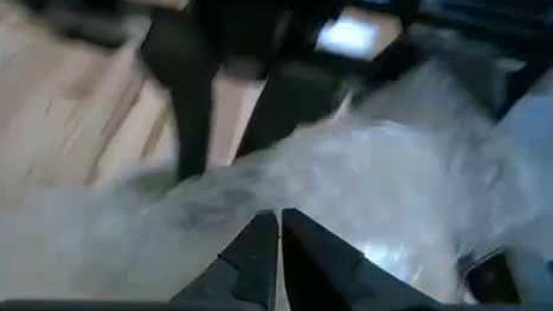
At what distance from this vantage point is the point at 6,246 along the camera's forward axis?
232mm

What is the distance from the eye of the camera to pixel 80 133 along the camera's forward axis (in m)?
0.31

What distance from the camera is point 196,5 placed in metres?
0.15

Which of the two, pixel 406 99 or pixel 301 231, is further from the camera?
pixel 406 99

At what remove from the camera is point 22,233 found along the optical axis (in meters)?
0.24

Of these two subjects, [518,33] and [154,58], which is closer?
[154,58]

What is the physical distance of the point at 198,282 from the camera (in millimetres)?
64

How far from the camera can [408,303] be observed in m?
0.06

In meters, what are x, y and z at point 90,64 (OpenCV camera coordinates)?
(-0.186, -0.091, 0.374)

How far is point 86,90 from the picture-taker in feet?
1.14

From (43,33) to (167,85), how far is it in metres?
0.33

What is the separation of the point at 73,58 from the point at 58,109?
0.258 ft

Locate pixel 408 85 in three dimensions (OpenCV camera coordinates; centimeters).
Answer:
(5.3, -2.8, 16.3)

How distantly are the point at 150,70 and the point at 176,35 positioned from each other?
17 millimetres

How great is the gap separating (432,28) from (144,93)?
0.42 metres

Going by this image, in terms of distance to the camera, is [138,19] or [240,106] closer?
[138,19]

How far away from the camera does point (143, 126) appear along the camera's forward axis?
33.2 cm
